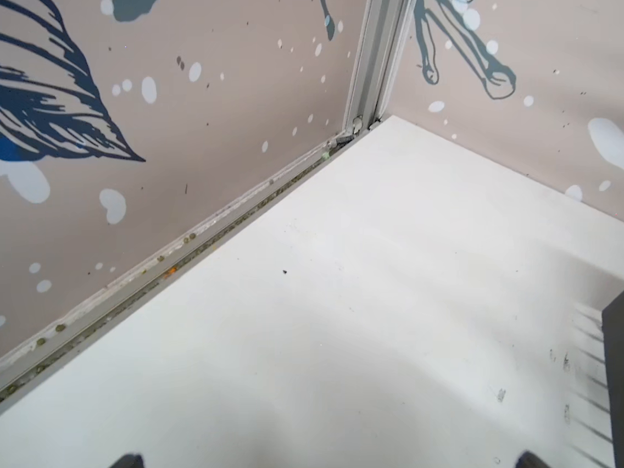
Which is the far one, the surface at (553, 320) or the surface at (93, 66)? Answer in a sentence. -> Of the pair the surface at (553, 320) and the surface at (93, 66), the one farther out is the surface at (553, 320).
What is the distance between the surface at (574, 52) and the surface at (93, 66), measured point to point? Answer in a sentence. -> In the real scene, the surface at (574, 52) and the surface at (93, 66) are separated by 42.1 cm, point to point.
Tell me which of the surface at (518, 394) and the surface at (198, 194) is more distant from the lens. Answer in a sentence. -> Of the surface at (518, 394) and the surface at (198, 194), the one farther from the camera is the surface at (198, 194).
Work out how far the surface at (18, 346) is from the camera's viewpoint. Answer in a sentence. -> The distance between the lens and the surface at (18, 346) is 24.5 cm.
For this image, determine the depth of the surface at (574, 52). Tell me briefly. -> The depth of the surface at (574, 52) is 37.0 cm.
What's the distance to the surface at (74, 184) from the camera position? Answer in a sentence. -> By my estimate, the surface at (74, 184) is 23.3 cm from the camera.
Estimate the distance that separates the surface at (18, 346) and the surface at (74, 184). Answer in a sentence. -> The direct distance between the surface at (18, 346) and the surface at (74, 184) works out to 10.8 cm.
